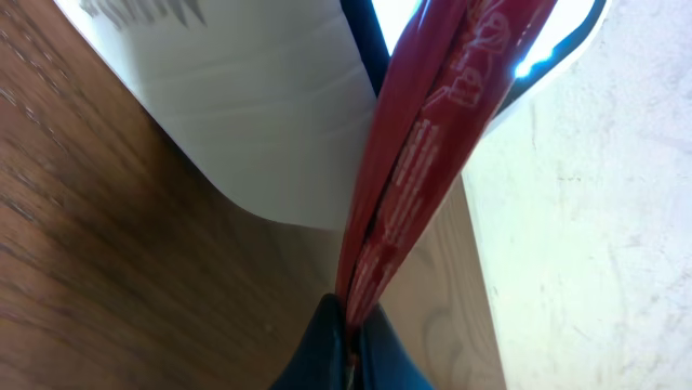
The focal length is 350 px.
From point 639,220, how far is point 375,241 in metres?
0.227

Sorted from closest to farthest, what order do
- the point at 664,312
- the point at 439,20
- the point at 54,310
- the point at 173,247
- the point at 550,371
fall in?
the point at 439,20
the point at 54,310
the point at 173,247
the point at 664,312
the point at 550,371

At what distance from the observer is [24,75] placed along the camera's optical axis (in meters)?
0.081

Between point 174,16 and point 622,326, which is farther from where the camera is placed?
point 622,326

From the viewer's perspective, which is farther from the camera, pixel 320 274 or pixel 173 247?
pixel 320 274

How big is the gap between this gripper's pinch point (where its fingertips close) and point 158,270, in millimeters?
63

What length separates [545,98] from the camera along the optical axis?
0.648ft

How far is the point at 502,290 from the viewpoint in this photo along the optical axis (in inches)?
14.36

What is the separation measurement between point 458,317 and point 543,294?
8.1 cm

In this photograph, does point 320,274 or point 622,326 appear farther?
point 622,326

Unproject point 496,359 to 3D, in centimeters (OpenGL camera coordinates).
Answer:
(21.1, -22.7, -47.8)

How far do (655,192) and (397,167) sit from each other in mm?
211

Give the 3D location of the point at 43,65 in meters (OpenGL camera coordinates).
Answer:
(-0.071, 0.030, -0.083)

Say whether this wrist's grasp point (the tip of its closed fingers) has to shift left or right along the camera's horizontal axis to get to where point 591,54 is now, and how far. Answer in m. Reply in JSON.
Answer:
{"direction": "right", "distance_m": 0.122}

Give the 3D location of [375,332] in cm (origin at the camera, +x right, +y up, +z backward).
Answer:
(0.7, -2.8, -7.0)

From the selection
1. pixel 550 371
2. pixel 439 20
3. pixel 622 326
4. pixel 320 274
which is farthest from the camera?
pixel 550 371

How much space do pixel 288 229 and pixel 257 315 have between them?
0.039 metres

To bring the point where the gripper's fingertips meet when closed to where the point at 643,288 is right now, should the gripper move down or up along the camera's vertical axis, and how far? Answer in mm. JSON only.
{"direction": "down", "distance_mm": 34}

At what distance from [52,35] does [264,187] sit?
6.2 cm

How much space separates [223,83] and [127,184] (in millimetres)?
51

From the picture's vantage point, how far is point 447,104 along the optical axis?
6.5 centimetres

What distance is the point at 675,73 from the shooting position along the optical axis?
15.6 centimetres

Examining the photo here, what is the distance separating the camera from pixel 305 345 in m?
0.066

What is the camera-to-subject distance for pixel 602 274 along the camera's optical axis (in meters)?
0.265

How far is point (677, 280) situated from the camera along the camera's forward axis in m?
0.231

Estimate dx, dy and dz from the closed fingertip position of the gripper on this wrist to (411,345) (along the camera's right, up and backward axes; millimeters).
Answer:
(53, -81, -172)

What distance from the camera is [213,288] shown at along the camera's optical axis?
0.130m
